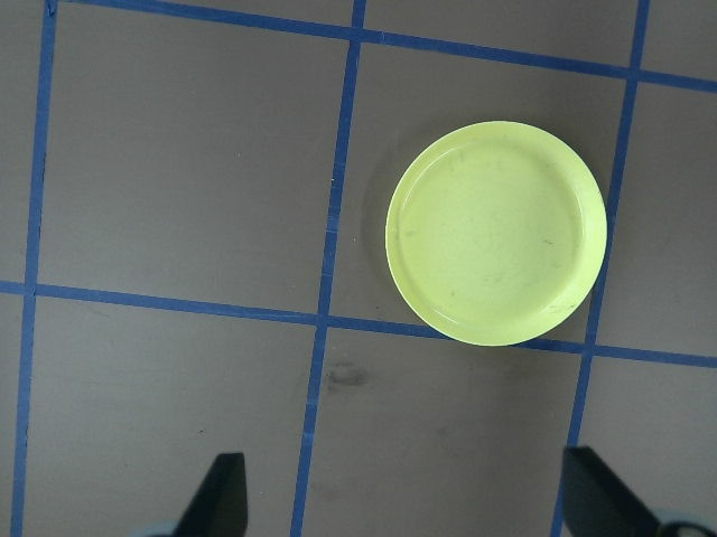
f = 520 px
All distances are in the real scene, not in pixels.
Q: distance between the spot at pixel (45, 477) and the spot at pixel (615, 351)?
Answer:
51.8 cm
Guess how far the spot at pixel (45, 477) is from the lens.
Answer:
45.2 cm
From this vantage point, how far off is the spot at pixel (140, 44)?
Answer:
41.6 cm
Using depth, how far is the spot at pixel (326, 205) from the spot at pixel (634, 291)?
Answer:
28.3 cm
Depth reading at the spot at pixel (634, 291)?
Answer:
46.0 cm
what is distance of the spot at pixel (326, 205) to the camera
Answer:
43.8 cm
